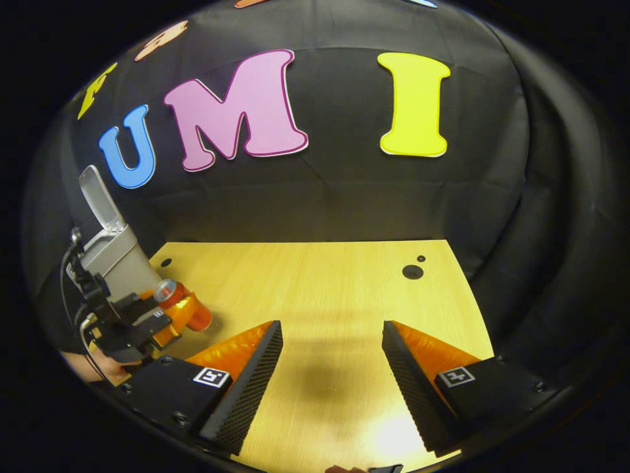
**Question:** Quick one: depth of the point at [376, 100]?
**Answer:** 33.3 cm

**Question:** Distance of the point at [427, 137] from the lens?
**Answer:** 37.0 cm

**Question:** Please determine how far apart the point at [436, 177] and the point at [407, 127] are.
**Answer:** 15.8 cm

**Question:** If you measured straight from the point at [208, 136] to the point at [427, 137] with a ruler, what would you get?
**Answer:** 51.4 cm

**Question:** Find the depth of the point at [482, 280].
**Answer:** 57.7 cm

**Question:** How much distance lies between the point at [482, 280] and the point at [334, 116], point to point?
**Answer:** 76.8 cm

